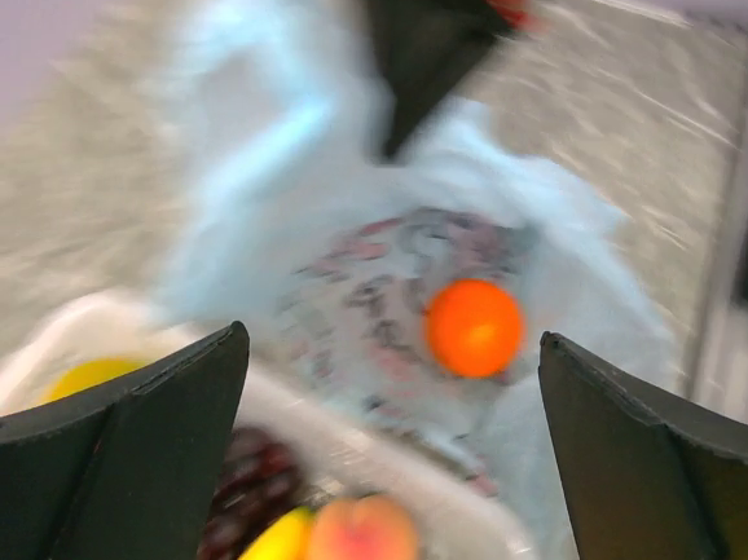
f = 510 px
If sunlight bounced off a mirror at the lemon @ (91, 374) and landed on the peach, which way in the frame would the reflected light travel, right or left? Right
If the lemon is struck on the side facing toward the peach, which way does it get knocked from the camera's view, left or right? Left
If the picture were flipped upside down, would the lemon be below the peach? Yes
